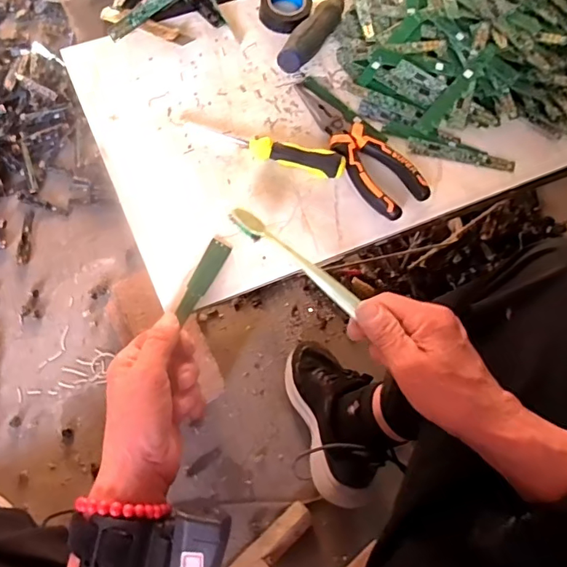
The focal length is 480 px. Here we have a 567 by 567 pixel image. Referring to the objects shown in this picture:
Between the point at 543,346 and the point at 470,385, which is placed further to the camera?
the point at 543,346

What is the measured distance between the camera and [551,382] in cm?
39.8

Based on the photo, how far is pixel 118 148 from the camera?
0.406m

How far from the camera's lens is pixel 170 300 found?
0.377 meters

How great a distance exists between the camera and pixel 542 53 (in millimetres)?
492

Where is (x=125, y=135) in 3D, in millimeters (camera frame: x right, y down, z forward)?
(-145, -134, 412)

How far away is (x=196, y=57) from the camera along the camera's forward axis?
1.490 ft

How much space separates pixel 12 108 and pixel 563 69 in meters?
0.835

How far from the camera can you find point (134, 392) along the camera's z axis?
303 mm

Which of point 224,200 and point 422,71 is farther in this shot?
point 422,71

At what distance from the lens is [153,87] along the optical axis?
1.426 feet

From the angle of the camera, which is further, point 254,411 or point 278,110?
point 254,411

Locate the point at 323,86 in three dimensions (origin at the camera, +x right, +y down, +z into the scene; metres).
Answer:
(0.034, -0.192, 0.475)

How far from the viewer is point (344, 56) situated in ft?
1.597

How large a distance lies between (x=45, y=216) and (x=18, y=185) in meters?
0.078

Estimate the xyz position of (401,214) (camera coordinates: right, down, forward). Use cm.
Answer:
(9.6, -6.0, 44.1)

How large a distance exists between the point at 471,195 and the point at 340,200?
12.2cm

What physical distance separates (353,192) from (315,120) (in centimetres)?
7.9

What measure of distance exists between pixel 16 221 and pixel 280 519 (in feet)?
2.155

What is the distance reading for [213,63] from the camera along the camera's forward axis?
457 millimetres

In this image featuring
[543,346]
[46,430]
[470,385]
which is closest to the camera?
[470,385]

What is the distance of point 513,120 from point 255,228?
0.283 m

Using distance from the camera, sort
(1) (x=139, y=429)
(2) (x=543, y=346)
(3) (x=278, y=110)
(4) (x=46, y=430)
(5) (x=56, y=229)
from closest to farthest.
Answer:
(1) (x=139, y=429)
(2) (x=543, y=346)
(3) (x=278, y=110)
(4) (x=46, y=430)
(5) (x=56, y=229)
